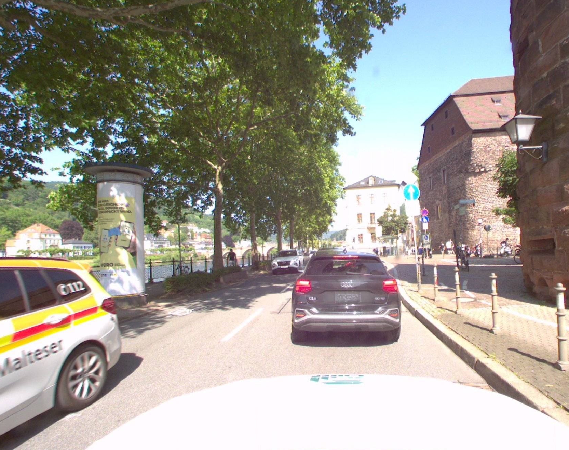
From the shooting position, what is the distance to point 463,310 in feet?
20.0

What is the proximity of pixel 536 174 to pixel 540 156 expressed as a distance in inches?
16.6

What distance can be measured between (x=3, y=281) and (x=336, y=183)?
123 feet

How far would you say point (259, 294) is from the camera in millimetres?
11803

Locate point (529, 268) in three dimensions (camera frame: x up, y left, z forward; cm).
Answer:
(-96, -558, 677)

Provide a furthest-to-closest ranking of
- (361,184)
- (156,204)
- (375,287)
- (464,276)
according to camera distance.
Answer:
(361,184), (156,204), (464,276), (375,287)

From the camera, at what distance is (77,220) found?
70.1 feet

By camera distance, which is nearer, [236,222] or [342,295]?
[342,295]

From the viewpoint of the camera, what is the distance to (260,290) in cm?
1307

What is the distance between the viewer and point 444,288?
907 cm

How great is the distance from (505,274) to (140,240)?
13171mm

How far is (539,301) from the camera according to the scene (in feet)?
20.1

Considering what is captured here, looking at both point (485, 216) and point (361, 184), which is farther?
point (361, 184)

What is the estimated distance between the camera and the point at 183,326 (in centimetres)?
744

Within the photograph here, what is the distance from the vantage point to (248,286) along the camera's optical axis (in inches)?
610

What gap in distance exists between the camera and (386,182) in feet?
222

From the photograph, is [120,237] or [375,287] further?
[120,237]

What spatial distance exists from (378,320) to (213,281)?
12.3 m

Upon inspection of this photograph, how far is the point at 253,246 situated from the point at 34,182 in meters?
15.9

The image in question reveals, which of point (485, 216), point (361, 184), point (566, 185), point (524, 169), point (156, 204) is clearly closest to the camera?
point (566, 185)

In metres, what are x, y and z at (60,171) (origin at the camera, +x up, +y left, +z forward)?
(2.80, 12.17, 20.71)

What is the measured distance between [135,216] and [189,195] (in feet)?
48.3

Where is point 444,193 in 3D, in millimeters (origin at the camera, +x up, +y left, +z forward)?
(4386, -22343, 43697)
